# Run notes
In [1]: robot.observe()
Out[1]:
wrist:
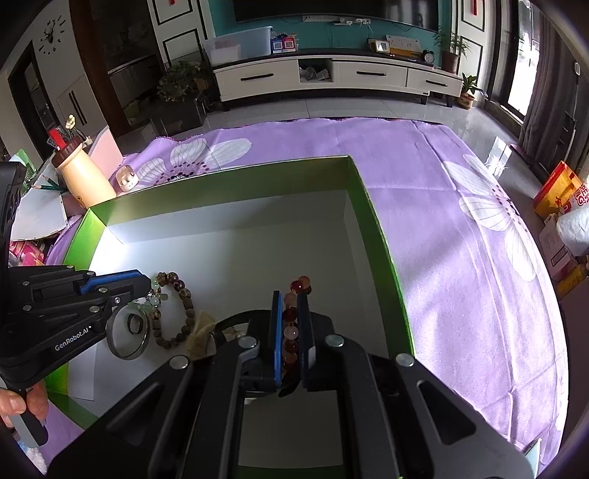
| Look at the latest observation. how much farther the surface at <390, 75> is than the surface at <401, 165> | 990 millimetres |
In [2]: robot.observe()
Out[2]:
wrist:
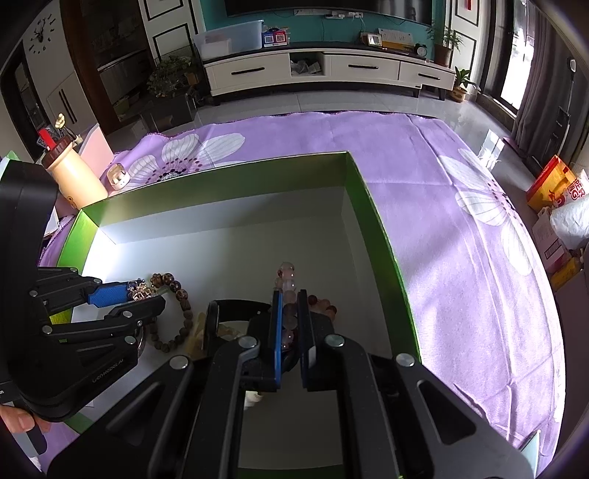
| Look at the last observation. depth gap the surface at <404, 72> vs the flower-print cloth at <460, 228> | 1043 millimetres |
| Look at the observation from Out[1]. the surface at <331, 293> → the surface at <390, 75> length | 1830 millimetres |
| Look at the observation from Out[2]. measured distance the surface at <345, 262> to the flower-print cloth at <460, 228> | 144 millimetres |
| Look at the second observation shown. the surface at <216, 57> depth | 1147 millimetres |
